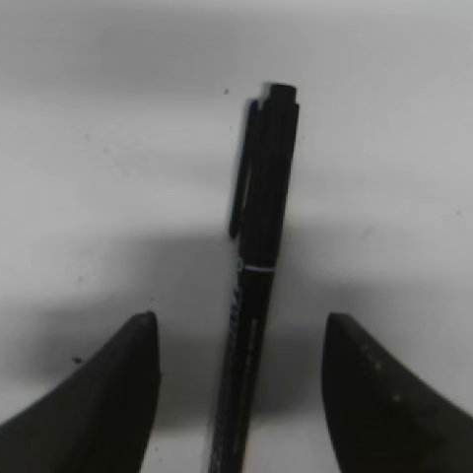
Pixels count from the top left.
For the black pen seen at (259, 267), what's the left/right correction for the gripper (centimeters)? Tell me briefly.
My estimate is 0.5 cm right.
wrist camera vertical offset from the gripper axis to the black pen seen at (259, 267)
I need it in centimeters. Tell me briefly.
About 1.6 cm up.
Along the gripper's forward direction, how far do the fingertips have left to the black pen seen at (259, 267) (centimeters)? Tell me briefly.
The black pen seen at (259, 267) is 1.9 cm ahead.
